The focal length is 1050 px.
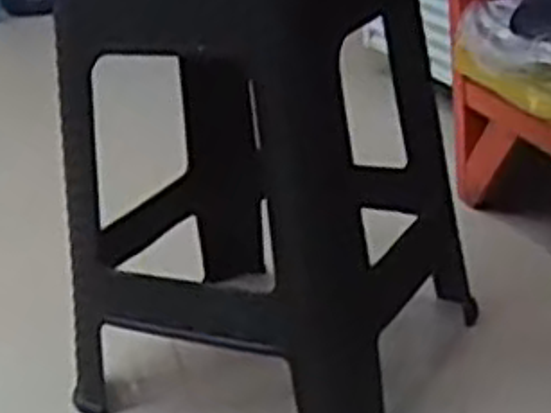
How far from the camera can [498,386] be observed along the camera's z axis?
117.1 centimetres

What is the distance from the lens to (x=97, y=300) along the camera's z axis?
1069 millimetres

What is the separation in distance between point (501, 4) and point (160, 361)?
2.157 feet

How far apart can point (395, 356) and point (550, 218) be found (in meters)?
0.39

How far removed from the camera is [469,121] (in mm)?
1494

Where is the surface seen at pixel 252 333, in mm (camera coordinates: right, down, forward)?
(-22, 120, 1000)

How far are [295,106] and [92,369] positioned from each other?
1.168ft

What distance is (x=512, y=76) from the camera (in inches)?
53.27

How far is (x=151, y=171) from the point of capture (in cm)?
122.1

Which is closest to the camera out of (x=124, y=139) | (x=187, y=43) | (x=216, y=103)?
(x=187, y=43)

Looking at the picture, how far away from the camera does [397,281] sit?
1.32 meters

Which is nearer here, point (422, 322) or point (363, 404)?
point (363, 404)

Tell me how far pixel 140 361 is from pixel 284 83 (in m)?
0.38

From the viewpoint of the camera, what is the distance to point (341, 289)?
132.2cm

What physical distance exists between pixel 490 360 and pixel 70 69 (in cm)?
55.7

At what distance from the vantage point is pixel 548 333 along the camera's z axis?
118.6 cm

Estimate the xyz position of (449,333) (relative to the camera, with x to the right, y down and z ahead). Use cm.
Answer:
(19.7, 14.3, 119.2)

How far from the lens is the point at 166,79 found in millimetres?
1032

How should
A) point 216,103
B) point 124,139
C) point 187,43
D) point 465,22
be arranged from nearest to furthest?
point 187,43, point 216,103, point 124,139, point 465,22

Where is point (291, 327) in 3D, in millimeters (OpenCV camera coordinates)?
(15, 116, 1007)

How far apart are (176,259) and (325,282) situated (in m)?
0.19

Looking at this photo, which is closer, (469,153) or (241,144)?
(241,144)
